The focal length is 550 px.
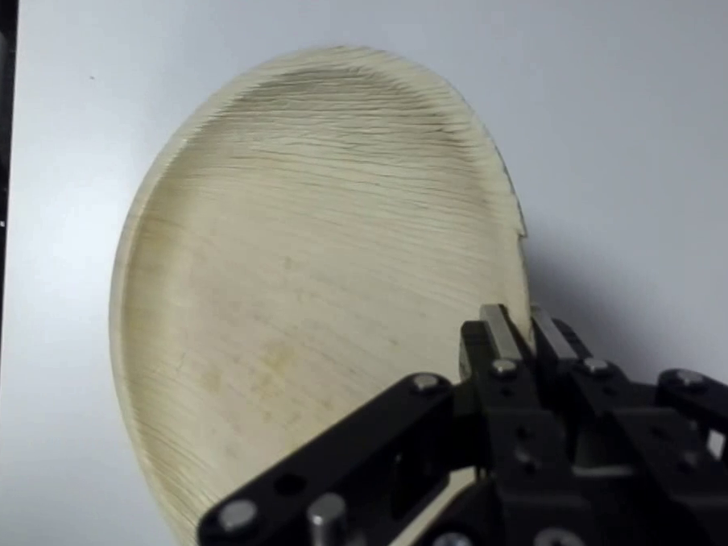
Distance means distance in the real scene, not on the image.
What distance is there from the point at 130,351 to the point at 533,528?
21.8 centimetres

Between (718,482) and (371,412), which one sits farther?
(371,412)

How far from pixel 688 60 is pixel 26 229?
43.4 centimetres

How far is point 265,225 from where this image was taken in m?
0.230

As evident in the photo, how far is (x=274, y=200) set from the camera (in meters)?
0.228

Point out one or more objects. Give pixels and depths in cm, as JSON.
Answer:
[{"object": "round light tan plate", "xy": [301, 226], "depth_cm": 22.2}]

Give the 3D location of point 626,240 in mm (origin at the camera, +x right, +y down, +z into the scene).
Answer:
(160, -20, 325)

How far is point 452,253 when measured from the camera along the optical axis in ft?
0.612

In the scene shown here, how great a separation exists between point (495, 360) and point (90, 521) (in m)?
0.283

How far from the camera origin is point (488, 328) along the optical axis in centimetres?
14.8

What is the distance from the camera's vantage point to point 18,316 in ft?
1.127

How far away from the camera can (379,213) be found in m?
0.204

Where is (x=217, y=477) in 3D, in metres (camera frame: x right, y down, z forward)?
(-0.059, 0.084, 0.231)

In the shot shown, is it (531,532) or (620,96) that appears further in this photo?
(620,96)

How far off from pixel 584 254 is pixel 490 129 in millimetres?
98

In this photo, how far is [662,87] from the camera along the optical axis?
13.57 inches

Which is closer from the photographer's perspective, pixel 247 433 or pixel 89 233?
pixel 247 433

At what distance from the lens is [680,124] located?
33.8 centimetres
